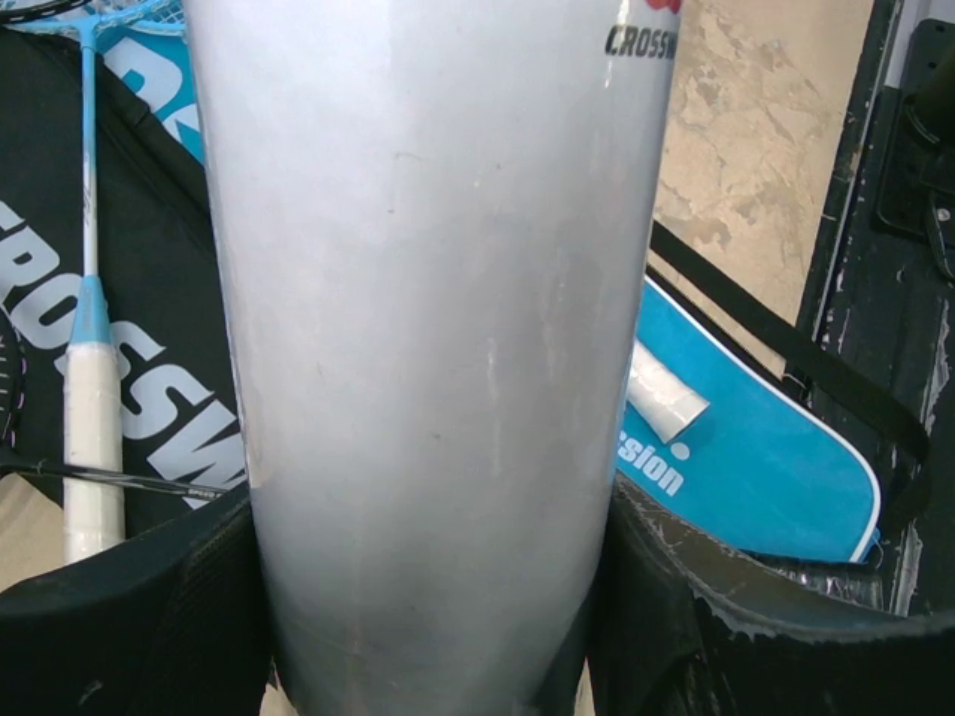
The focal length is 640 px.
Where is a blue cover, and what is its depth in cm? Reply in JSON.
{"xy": [761, 478], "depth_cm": 32.6}
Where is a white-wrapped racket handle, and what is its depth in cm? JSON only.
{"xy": [666, 402], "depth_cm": 32.9}
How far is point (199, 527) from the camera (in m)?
0.098
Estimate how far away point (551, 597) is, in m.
0.092
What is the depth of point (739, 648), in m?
0.062
